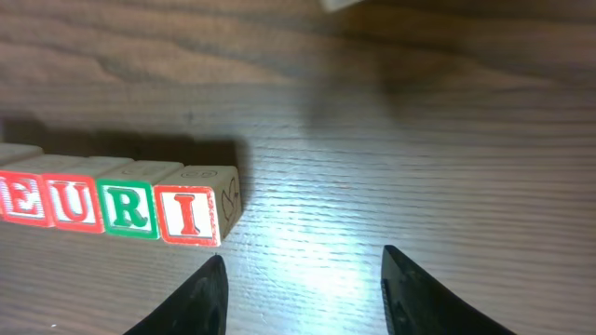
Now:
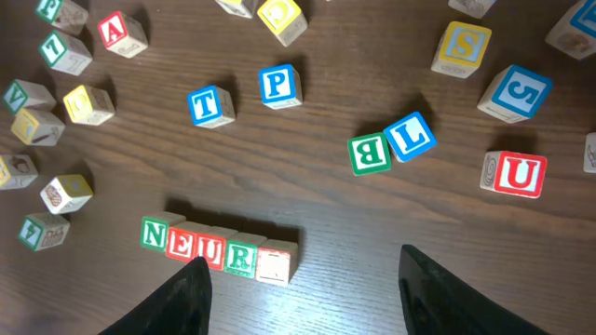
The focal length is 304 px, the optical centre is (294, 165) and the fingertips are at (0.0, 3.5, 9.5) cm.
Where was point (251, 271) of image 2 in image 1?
[153, 228]
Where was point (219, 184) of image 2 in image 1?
[77, 79]
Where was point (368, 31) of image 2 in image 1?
out of view
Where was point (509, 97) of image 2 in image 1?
out of view
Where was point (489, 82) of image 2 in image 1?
out of view
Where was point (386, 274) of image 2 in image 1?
[398, 201]
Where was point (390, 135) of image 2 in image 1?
out of view
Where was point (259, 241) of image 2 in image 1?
[160, 173]
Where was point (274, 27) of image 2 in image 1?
out of view
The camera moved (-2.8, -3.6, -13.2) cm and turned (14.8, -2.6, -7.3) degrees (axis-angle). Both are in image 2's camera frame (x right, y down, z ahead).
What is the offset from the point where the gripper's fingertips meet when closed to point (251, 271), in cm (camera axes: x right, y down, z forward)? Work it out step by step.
In image 1: (153, 228)
Lens distortion: small
With the camera's turn undone = (153, 228) rotated by (-14.8, 2.6, 7.3) degrees = (146, 294)
Parallax in x = 146 - 251 = -105 px
Pixels from centre = 146 - 294 = -148 px
Depth = (focal length * move right - pixels from centre * move ahead) / parallax = (304 * (-2.8) - (-148) * (-13.2)) / (-105) = (-851.2 - 1953.6) / (-105) = -2804.8 / (-105) = 26.7 cm
Right of the camera = (x - centre x) * depth / focal length = (251 - 294) * 26.7 / 304 = -3.8 cm
Down from the camera = (y - centre y) * depth / focal length = (271 - 165) * 26.7 / 304 = 9.3 cm
Offset = (right, down, depth) - fingertips = (-3.8, 9.3, 26.7) - (0.0, 3.5, 9.5) = (-3.8, 5.8, 17.2) cm
Between the fingers? no
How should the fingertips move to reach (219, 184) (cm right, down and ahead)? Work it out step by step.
In image 1: (77, 79)
Lens distortion: small
With the camera's turn undone = (77, 79) rotated by (-14.8, 2.6, 7.3) degrees = (113, 137)
Parallax in x = 113 - 219 = -106 px
Pixels from centre = 113 - 294 = -181 px
Depth = (focal length * move right - pixels from centre * move ahead) / parallax = (304 * (-2.8) - (-181) * (-13.2)) / (-106) = (-851.2 - 2389.2) / (-106) = -3240.4 / (-106) = 30.6 cm
Right of the camera = (x - centre x) * depth / focal length = (219 - 294) * 30.6 / 304 = -7.5 cm
Down from the camera = (y - centre y) * depth / focal length = (184 - 165) * 30.6 / 304 = 1.9 cm
Offset = (right, down, depth) - fingertips = (-7.5, 1.9, 30.6) - (0.0, 3.5, 9.5) = (-7.5, -1.6, 21.1) cm
Between the fingers? no
